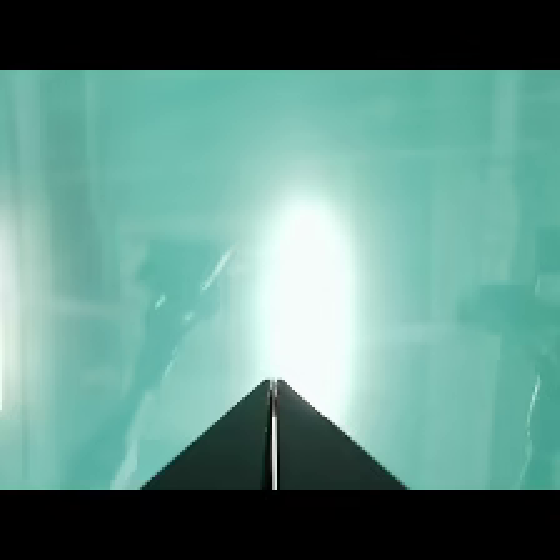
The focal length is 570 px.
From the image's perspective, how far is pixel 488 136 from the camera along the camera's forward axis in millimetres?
351

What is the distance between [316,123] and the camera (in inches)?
15.15

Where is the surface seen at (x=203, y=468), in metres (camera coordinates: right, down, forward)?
(-0.008, 0.031, 0.111)

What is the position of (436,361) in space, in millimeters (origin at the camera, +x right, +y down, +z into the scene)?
(129, 34, 383)

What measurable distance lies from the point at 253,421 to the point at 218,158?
1.011ft

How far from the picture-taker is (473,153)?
0.354 m

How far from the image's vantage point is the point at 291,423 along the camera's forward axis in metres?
0.141

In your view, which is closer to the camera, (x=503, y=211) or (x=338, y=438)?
(x=338, y=438)

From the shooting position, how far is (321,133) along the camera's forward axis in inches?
15.14

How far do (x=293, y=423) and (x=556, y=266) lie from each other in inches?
10.78

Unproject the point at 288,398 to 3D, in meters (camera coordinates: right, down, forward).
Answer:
(0.012, 0.023, 0.153)

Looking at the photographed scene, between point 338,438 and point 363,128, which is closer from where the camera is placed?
point 338,438

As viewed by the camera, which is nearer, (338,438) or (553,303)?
(338,438)

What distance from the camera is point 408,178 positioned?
14.43 inches

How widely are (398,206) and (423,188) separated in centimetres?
1.8

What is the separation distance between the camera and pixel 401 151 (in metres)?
0.367

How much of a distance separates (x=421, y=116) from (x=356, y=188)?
0.193ft

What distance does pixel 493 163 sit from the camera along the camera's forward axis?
1.152ft

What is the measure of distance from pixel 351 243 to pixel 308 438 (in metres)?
0.272

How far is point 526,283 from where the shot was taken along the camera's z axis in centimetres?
35.1

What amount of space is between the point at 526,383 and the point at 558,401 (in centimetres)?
2.0
